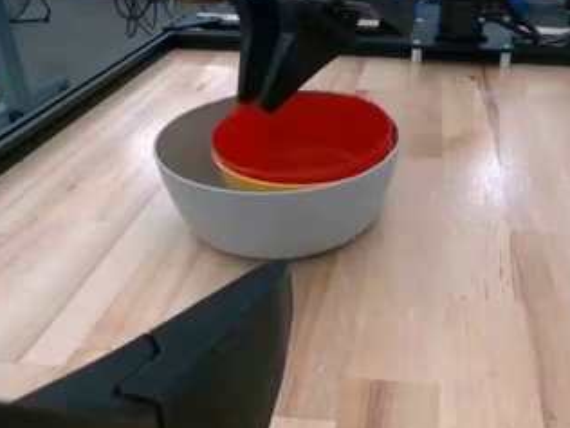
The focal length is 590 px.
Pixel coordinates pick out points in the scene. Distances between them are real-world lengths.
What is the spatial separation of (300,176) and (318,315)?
80mm

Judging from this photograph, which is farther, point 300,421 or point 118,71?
point 118,71

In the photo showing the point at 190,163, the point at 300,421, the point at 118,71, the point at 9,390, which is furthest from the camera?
the point at 118,71

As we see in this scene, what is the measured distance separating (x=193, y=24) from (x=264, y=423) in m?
0.760

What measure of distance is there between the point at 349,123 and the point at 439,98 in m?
0.220

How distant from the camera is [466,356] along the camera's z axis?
0.940 ft

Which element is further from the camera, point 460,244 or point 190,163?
point 190,163

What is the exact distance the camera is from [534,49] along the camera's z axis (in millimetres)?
662

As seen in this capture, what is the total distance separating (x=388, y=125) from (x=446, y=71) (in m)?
0.323

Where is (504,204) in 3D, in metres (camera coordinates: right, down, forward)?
(0.159, -0.006, 0.405)

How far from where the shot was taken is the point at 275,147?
1.379 ft

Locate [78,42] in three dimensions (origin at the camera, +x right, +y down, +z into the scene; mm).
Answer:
(-1216, -1034, 3717)

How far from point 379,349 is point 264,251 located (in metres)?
0.096

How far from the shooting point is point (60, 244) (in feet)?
1.309

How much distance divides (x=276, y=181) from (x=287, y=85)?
0.088m

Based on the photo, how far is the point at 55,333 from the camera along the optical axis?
328 millimetres

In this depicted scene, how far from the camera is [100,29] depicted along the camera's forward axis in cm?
394.0

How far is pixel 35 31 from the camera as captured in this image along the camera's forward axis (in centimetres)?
393.0

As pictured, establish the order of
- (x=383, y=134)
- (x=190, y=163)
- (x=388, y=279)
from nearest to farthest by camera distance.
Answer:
(x=388, y=279)
(x=383, y=134)
(x=190, y=163)

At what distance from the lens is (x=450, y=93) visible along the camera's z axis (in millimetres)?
598

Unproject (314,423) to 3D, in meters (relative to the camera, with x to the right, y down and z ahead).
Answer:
(0.014, 0.092, 0.263)

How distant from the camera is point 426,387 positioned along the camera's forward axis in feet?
0.898
